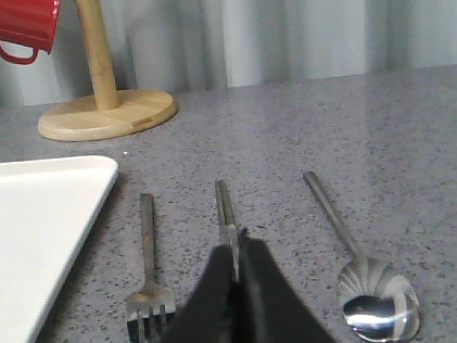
Query: If a person described the fork at [148, 268] as being to the left of the spoon at [364, 268] here, did they make an error? Answer in JSON.
Result: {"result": "no"}
Query: Gripper's leading side when heading for the fork at [148, 268], camera view: right or left? Answer in JSON.
Result: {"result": "left"}
Query: With the gripper at the image centre, which of its sides is more likely to bump the spoon at [364, 268], right or left? Answer in JSON.
Result: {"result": "right"}
